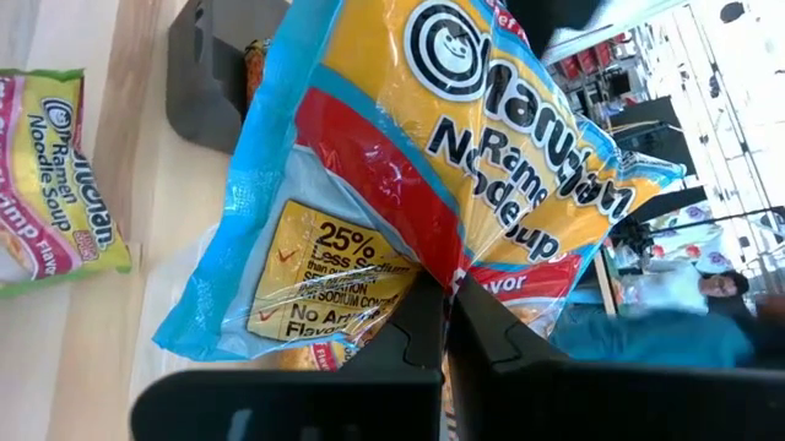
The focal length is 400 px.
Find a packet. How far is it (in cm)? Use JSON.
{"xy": [61, 240], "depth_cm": 22.5}
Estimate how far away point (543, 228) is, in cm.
11.9
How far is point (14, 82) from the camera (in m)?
0.222
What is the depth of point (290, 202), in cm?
9.7
